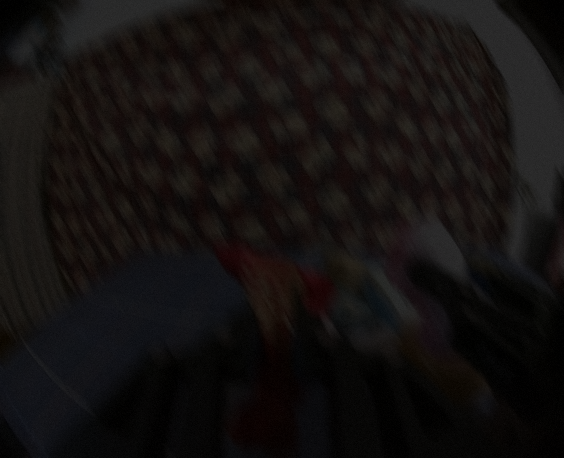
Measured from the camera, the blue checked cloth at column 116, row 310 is 26.5 centimeters away.
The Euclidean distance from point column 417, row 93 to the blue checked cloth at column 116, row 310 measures 79.7 centimeters.
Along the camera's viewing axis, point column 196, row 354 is 6.7 centimeters out.
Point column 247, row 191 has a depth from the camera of 46.8 centimeters.
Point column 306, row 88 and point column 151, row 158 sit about 40.0 centimeters from each other.
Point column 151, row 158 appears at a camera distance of 43.9 centimeters.
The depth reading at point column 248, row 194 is 47.1 centimeters.
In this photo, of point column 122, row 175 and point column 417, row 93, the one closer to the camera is point column 417, row 93.
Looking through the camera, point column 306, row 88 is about 38.5 centimeters away.
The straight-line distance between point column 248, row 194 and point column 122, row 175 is 36.2 centimeters.
